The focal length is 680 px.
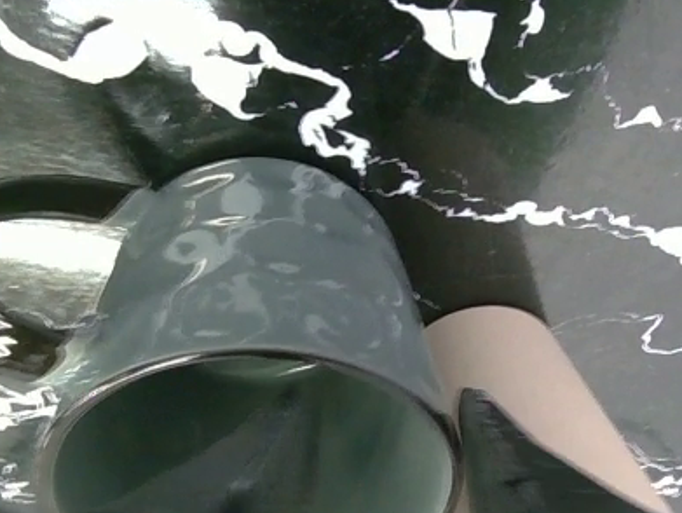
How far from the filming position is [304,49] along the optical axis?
18.0cm

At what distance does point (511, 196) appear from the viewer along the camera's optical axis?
0.683 ft

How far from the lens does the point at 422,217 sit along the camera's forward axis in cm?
21.0

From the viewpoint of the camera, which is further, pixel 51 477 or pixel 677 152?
pixel 677 152

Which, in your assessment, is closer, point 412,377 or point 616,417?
point 412,377

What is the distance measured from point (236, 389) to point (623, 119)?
0.466 feet

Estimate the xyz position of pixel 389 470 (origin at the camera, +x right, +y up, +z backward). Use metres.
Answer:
(0.013, -0.056, -0.173)

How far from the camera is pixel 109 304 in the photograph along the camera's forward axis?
0.149m

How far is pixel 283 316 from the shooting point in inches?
4.98

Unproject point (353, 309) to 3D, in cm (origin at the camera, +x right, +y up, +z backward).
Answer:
(0.3, -1.1, -13.6)

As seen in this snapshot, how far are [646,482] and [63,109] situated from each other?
0.181 m

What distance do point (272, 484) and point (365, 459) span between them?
0.312ft

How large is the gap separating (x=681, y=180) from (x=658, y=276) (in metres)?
0.038

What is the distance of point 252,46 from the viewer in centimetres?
17.9

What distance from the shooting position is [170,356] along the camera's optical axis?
0.392 ft

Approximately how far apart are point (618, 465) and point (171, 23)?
0.159 metres

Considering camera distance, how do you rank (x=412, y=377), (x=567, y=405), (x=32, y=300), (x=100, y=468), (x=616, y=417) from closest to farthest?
1. (x=412, y=377)
2. (x=100, y=468)
3. (x=567, y=405)
4. (x=32, y=300)
5. (x=616, y=417)

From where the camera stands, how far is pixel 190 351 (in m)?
0.119

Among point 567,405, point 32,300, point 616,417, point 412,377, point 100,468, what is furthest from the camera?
point 616,417

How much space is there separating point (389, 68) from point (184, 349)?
0.101 meters

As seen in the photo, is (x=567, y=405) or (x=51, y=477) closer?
(x=51, y=477)

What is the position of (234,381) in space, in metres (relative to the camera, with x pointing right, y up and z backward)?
(-0.033, -0.040, -0.215)

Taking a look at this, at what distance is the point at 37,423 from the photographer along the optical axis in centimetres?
24.8
